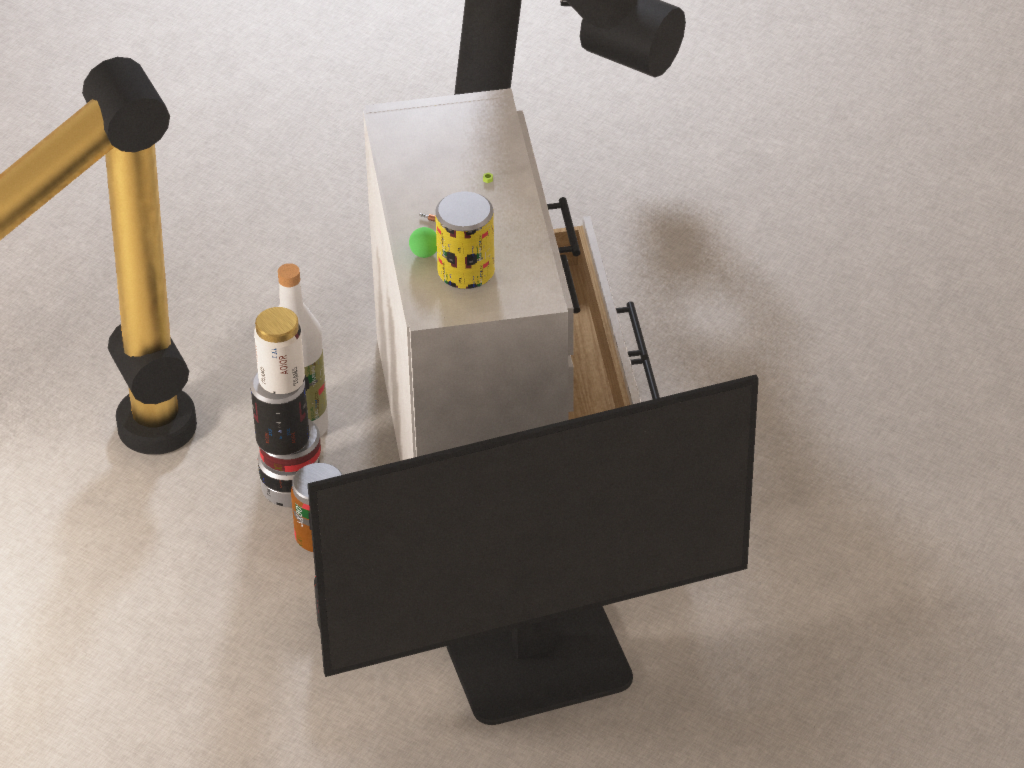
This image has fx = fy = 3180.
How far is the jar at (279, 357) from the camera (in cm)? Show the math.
Real span ≈ 12.1 cm
Edge pixels: (275, 307), (283, 393)
Span in the image = sqrt((283 - 275)^2 + (393 - 307)^2) = 86 px
Depth = focal length * real span / span in the image = 3180 * 12.1 / 86 = 447.4 cm
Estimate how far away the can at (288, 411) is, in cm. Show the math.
Real span ≈ 7.5 cm
Edge pixels: (253, 415), (307, 410)
Span in the image = sqrt((307 - 253)^2 + (415 - 410)^2) = 54 px
Depth = focal length * real span / span in the image = 3180 * 7.5 / 54 = 441.7 cm
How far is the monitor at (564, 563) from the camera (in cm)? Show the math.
Real span ≈ 58.2 cm
Edge pixels: (320, 623), (749, 519)
Span in the image = sqrt((749 - 320)^2 + (623 - 519)^2) = 441 px
Depth = focal length * real span / span in the image = 3180 * 58.2 / 441 = 419.7 cm
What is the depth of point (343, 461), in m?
4.502
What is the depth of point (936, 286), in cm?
473.8
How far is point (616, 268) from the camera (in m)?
4.775
